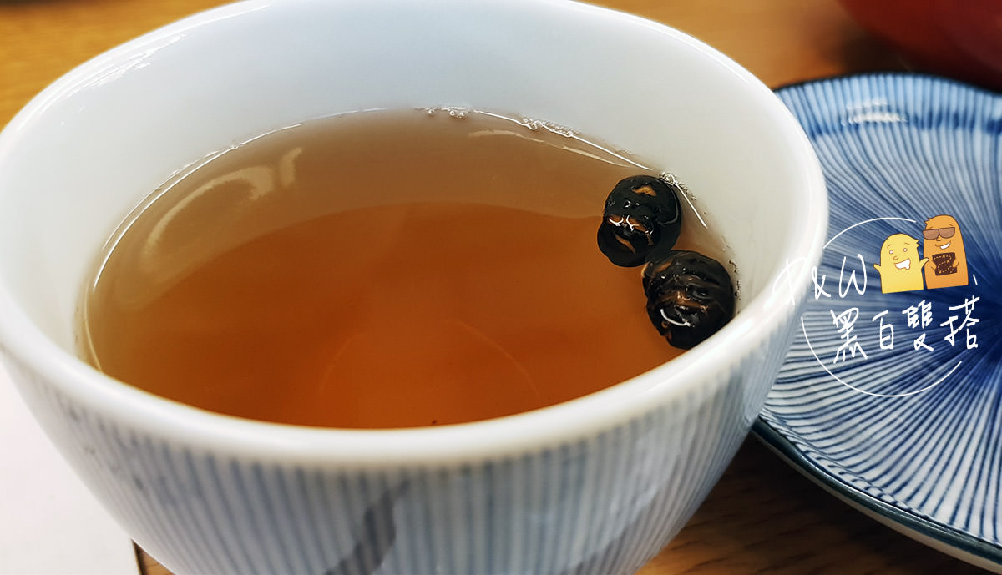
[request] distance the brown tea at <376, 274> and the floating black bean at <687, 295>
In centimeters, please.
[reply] 3.5
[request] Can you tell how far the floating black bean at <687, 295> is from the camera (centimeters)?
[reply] 11.3
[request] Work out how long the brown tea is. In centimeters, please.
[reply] 7.0
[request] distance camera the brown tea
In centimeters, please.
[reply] 12.6
